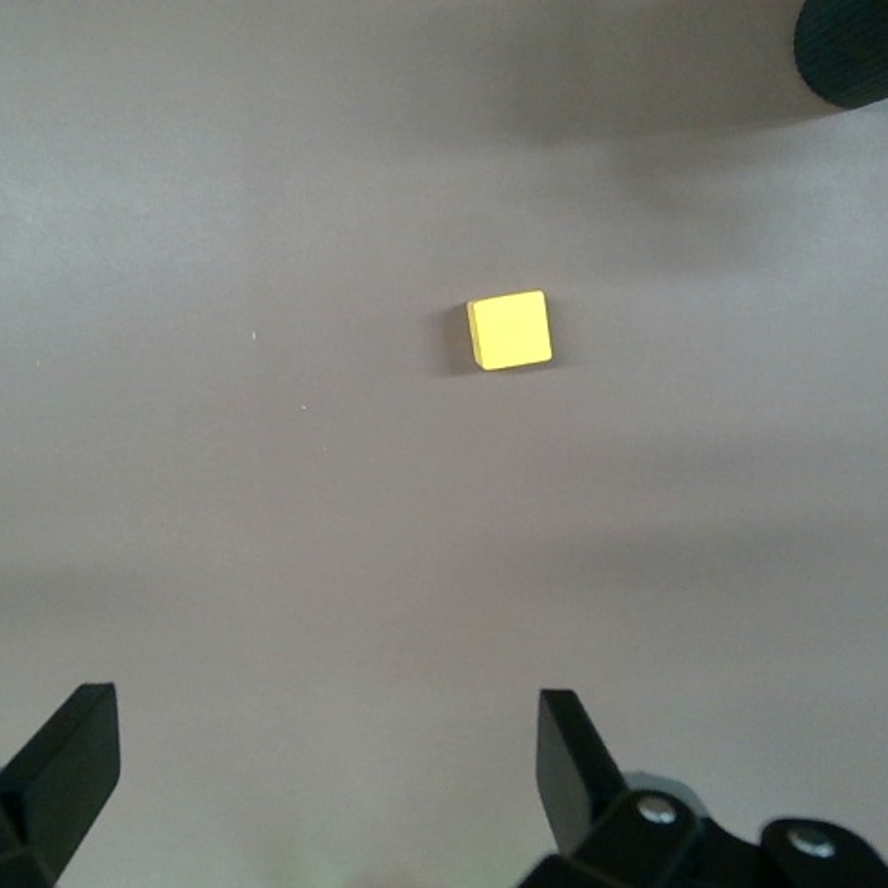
The yellow block at pixel (511, 328) lies roughly 0.384 m from the fingertips.
